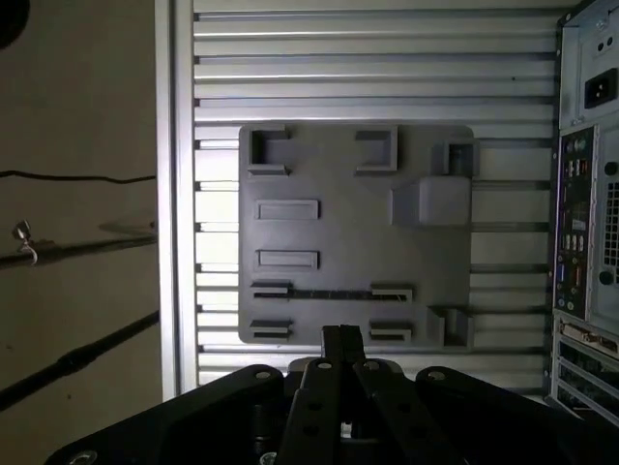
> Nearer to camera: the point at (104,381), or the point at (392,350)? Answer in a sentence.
Depth-wise, of the point at (104,381) and the point at (392,350), the nearer is the point at (392,350).
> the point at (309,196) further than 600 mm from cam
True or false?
false
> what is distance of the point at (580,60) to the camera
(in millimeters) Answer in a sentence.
Along the camera's viewing axis, the point at (580,60) is 332 mm out.
